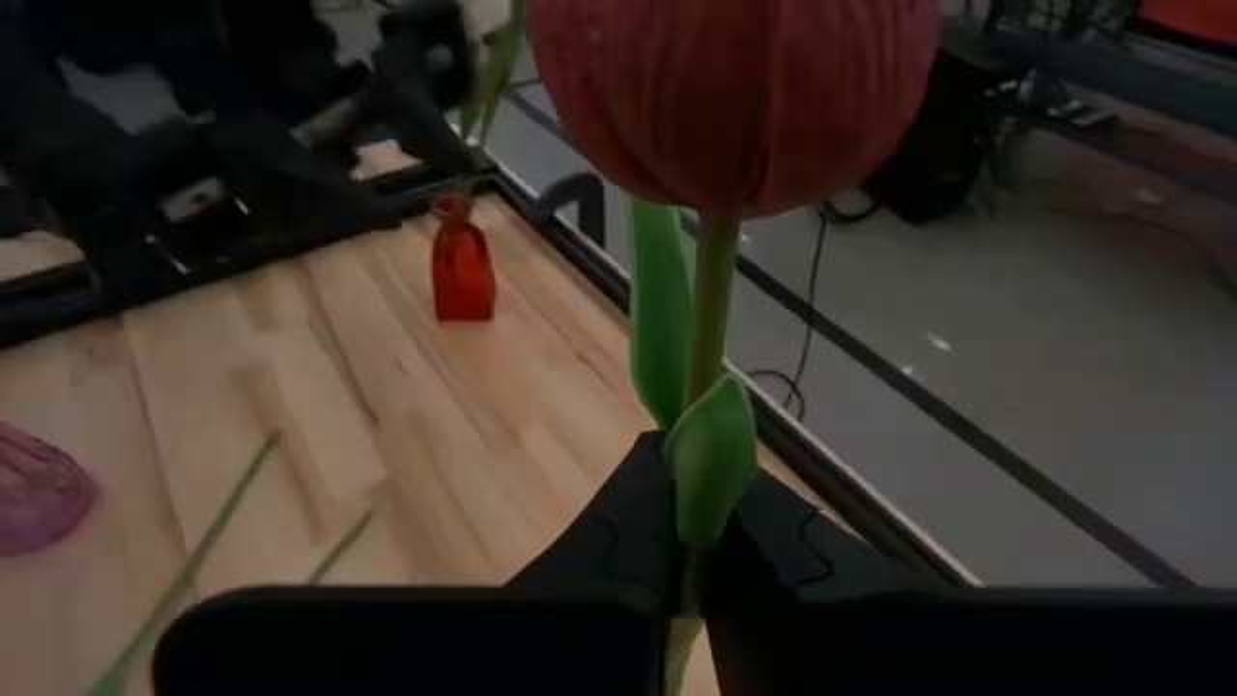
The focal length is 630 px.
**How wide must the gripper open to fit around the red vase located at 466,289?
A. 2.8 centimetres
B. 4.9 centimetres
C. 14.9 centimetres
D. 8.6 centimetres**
B. 4.9 centimetres

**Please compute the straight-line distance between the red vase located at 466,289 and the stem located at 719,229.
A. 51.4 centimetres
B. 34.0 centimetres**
A. 51.4 centimetres

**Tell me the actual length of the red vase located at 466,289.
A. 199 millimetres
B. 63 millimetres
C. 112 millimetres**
C. 112 millimetres

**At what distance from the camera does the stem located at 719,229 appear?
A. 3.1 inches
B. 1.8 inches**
A. 3.1 inches

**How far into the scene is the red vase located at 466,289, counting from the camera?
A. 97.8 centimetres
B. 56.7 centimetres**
B. 56.7 centimetres

